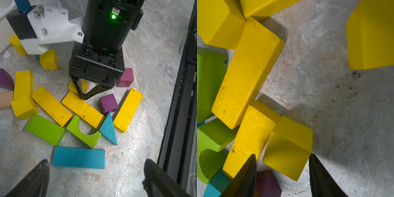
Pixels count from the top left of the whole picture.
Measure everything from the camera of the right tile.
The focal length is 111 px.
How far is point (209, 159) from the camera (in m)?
0.123
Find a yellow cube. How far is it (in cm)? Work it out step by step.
Position in the image: (287, 146)
Opposite edges: (269, 138), (308, 157)
Span in pixels = √((308 - 269)² + (157 - 138)²) = 43 px
Real span ≈ 3.0 cm
Depth = focal length · real span / span in pixels = 111 · 3.0 / 43 = 7.7 cm
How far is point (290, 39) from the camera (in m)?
0.092
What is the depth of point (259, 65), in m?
0.090
